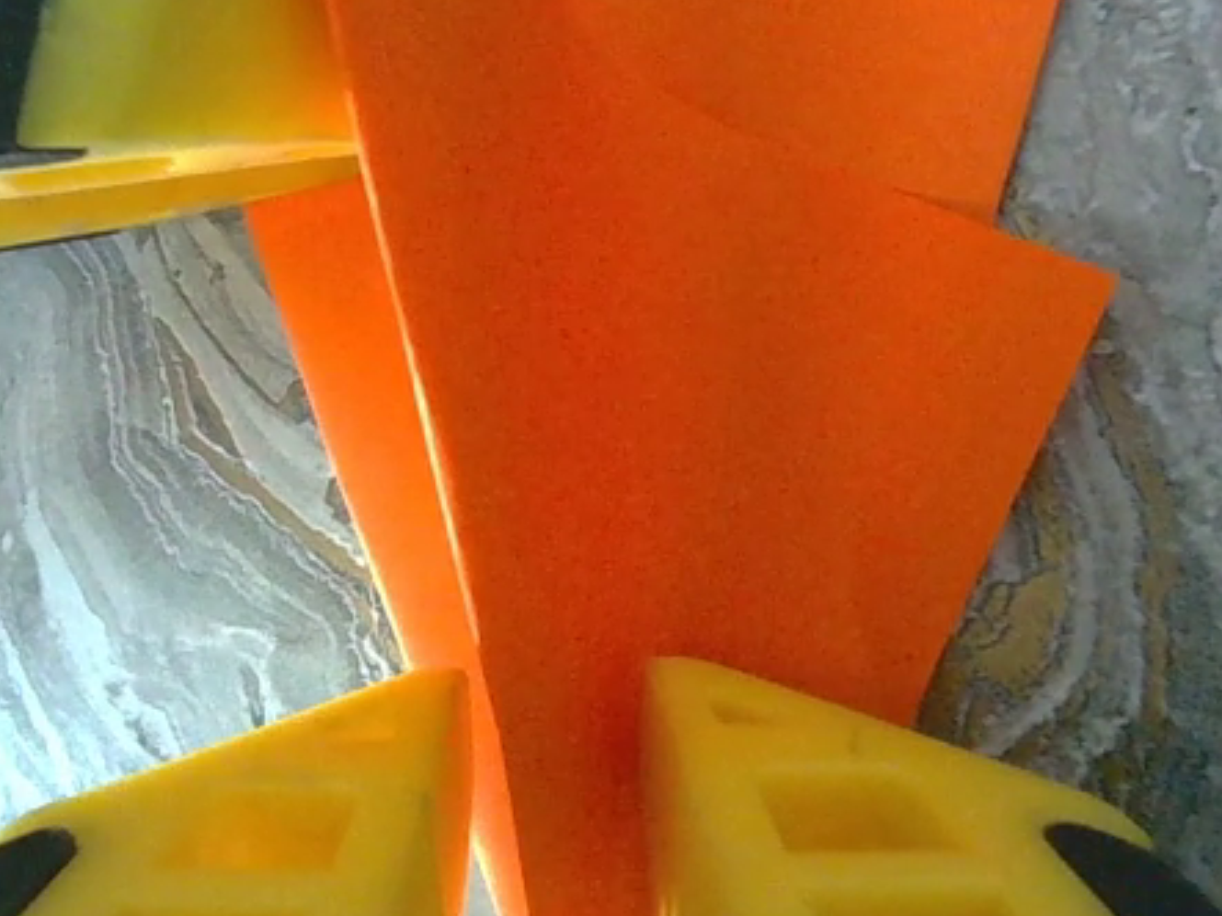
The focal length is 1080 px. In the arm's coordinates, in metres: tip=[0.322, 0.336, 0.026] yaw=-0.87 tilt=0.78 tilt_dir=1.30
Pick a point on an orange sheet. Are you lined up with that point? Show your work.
Orange sheet: at (740, 390)
Where the gripper would land if lowered vertically: (562, 715)
Offset right in the picture ≈ 0.017 m
Offset up in the picture ≈ 0.028 m
Picture right, in the arm's axes = (cos(yaw), sin(yaw)) = (cos(-0.87), sin(-0.87)) = (0.645, -0.764)
Picture up, in the arm's axes = (-sin(yaw), cos(yaw)) = (0.764, 0.645)
Move = offset right × picture right + offset up × picture up = 0.017 × (0.645, -0.764) + 0.028 × (0.764, 0.645) = (0.032, 0.005) m
Target = tip + move = (0.322, 0.336) + (0.032, 0.005) = (0.354, 0.341) m
Length of the move = √(0.032² + 0.005²) = 0.032 m
Lined up (within 0.02 m)? 0.032 ≥ 0.02, so no
